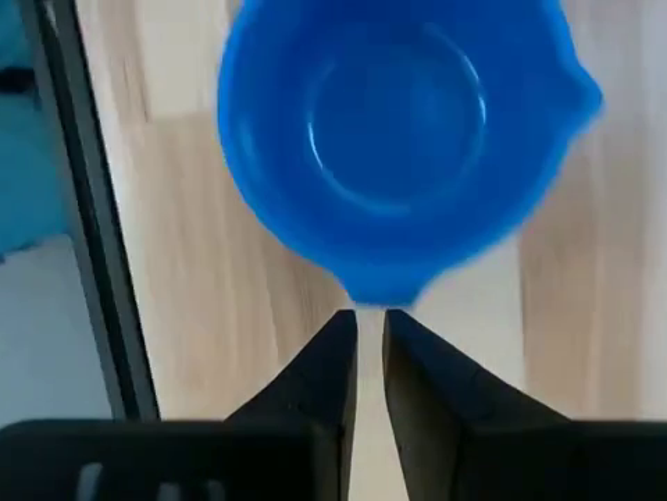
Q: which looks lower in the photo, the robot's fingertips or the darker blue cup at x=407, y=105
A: the robot's fingertips
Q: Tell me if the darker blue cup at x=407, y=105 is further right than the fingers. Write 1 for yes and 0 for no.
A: 1
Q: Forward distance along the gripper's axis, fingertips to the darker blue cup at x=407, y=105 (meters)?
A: 0.05 m
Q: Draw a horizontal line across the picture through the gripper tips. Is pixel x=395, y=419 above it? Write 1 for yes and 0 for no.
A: 0
